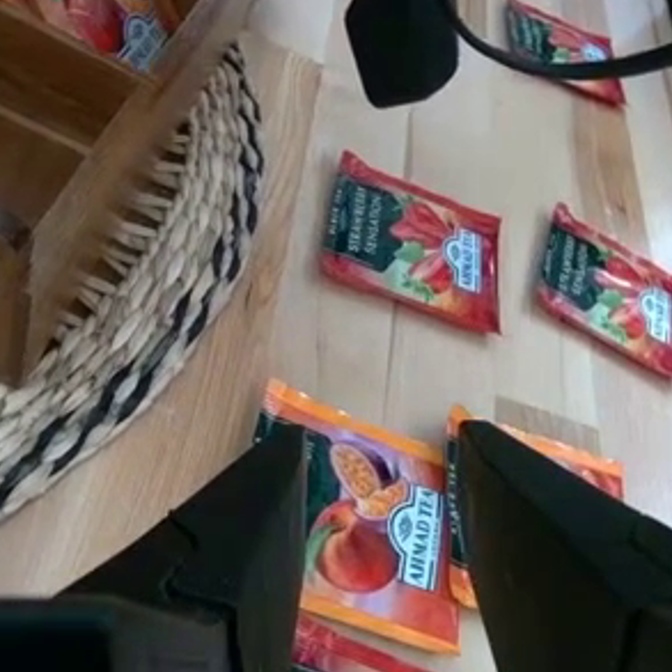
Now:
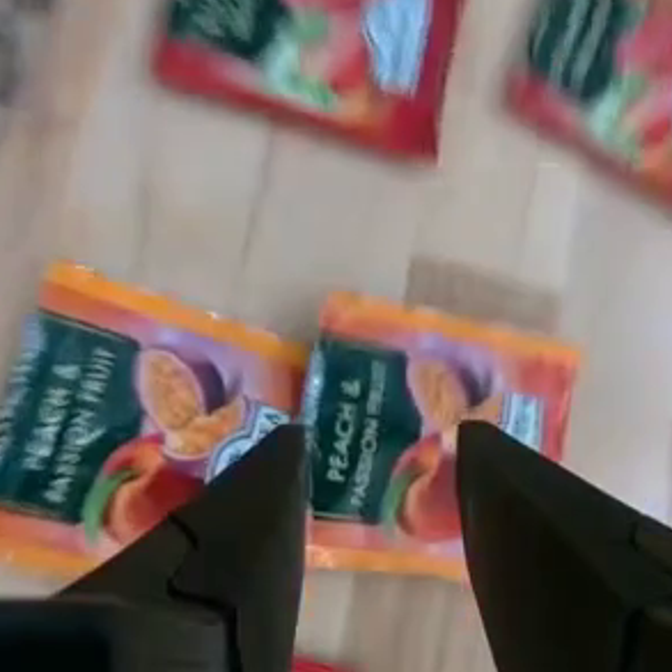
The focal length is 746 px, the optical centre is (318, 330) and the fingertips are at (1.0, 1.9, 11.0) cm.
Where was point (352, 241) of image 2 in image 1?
[455, 385]
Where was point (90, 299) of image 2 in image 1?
[293, 407]
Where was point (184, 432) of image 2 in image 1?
[369, 500]
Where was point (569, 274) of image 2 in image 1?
[599, 415]
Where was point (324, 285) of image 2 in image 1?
[444, 410]
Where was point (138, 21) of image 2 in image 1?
[304, 245]
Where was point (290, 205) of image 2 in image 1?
[412, 359]
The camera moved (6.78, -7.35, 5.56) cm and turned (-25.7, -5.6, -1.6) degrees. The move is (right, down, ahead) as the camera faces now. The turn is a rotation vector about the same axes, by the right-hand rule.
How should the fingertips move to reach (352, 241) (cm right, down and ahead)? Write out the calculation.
Same point in image 1: (455, 385)
Lens distortion: small
With the camera's turn undone = (455, 385) rotated by (25.7, 5.6, 1.6) degrees = (549, 39)
Disparity in y = 39 - 241 = -202 px
Pixels from centre = 39 - 330 = -291 px
Depth = (focal length * move down - pixels from centre * move ahead) / disparity = (746 * (-7.35) - (-291) * 5.56) / (-202) = (-5483.1 - (-1617.96)) / (-202) = -3865.14 / (-202) = 19.1 cm
Right of the camera = (x - centre x) * depth / focal length = (352 - 318) * 19.1 / 746 = 0.9 cm
Down from the camera = (y - centre y) * depth / focal length = (241 - 330) * 19.1 / 746 = -2.3 cm
Offset = (right, down, depth) - fingertips = (0.9, -2.3, 19.1) - (1.0, 1.9, 11.0) = (-0.1, -4.2, 8.1) cm
If I closed now, would that point be between the fingertips? no
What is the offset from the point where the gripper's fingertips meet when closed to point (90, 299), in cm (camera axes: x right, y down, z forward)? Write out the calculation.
Same point in image 1: (293, 407)
Lens distortion: small
With the camera's turn undone = (293, 407) rotated by (25.7, 5.6, 1.6) degrees = (371, 61)
Disparity in x = 371 - 90 = 281 px
Pixels from centre = 371 - 318 = 53 px
Depth = (focal length * move right - pixels from centre * move ahead) / disparity = (746 * 6.78 - 53 * 5.56) / 281 = (5057.88 - 294.68) / 281 = 4763.2 / 281 = 17.0 cm
Right of the camera = (x - centre x) * depth / focal length = (90 - 318) * 17.0 / 746 = -5.2 cm
Down from the camera = (y - centre y) * depth / focal length = (299 - 330) * 17.0 / 746 = -0.7 cm
Offset = (right, down, depth) - fingertips = (-5.2, -0.7, 17.0) - (1.0, 1.9, 11.0) = (-6.2, -2.6, 6.0) cm
If I closed now, would that point be between the fingertips? no
